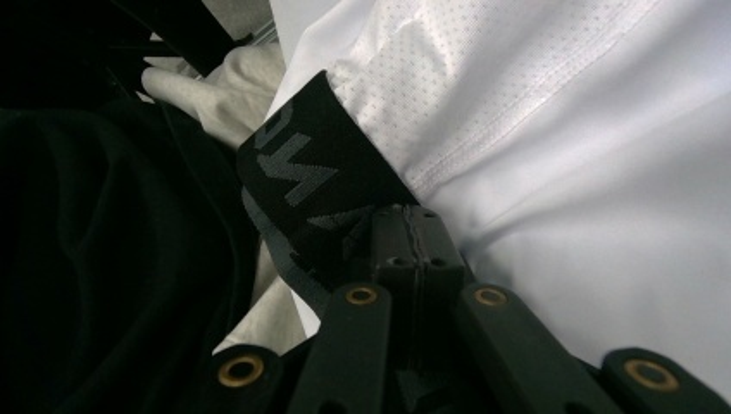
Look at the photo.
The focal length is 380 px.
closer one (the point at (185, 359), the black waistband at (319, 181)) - The black waistband at (319, 181).
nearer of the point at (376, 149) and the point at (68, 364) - The point at (376, 149).
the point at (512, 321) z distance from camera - 6.1 cm.
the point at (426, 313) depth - 7.6 cm.
